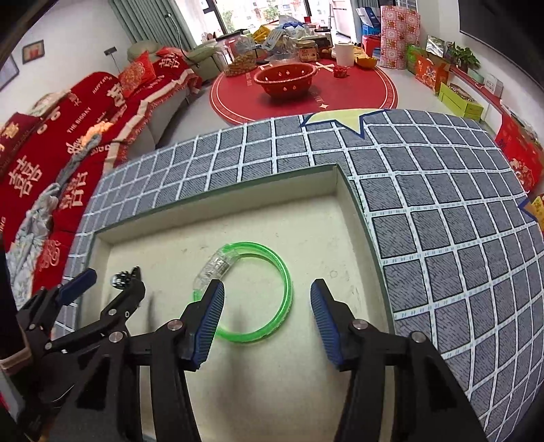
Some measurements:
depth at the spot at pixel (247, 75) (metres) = 0.693
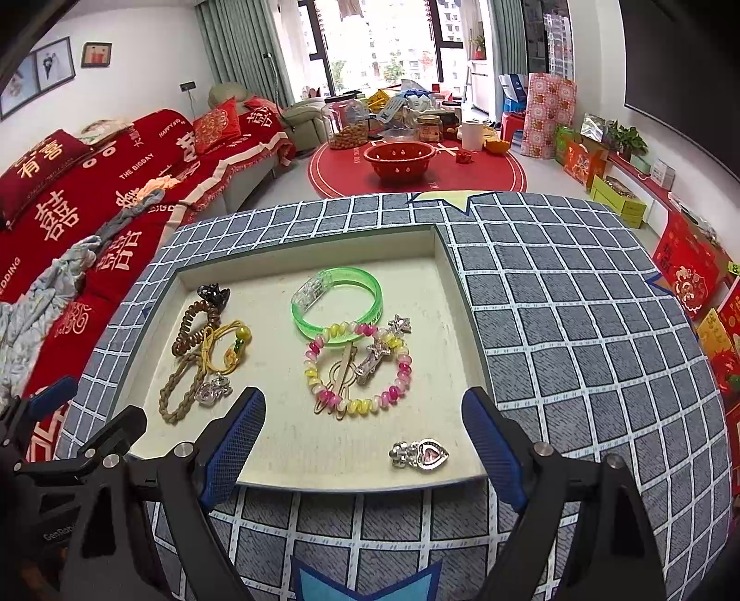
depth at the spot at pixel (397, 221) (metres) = 0.318
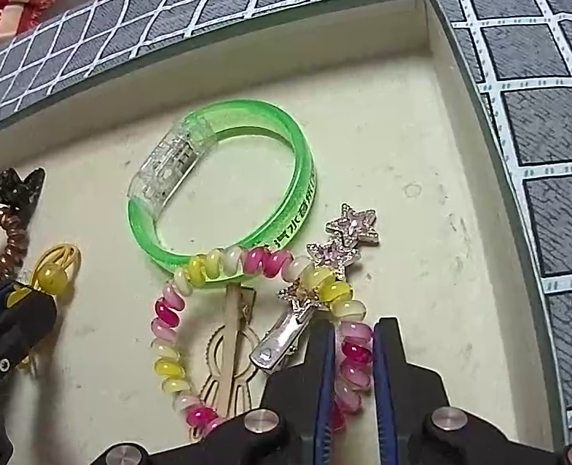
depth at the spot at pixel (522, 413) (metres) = 0.105
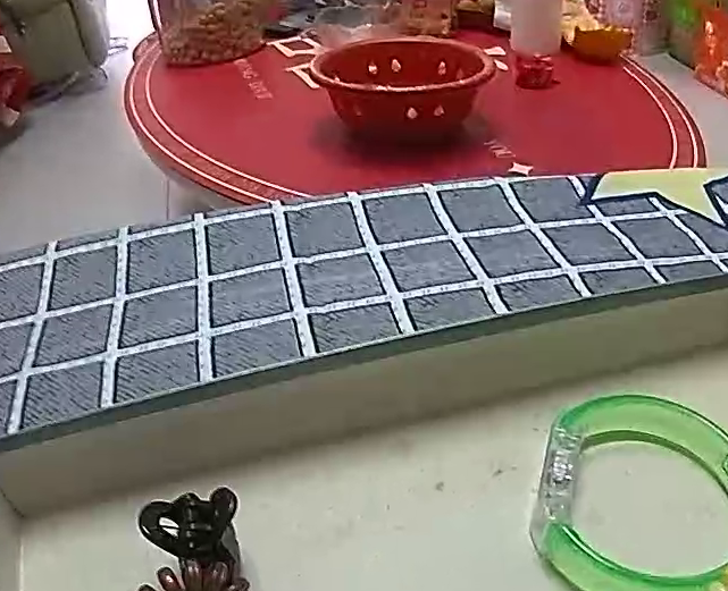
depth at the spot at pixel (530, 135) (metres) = 0.697
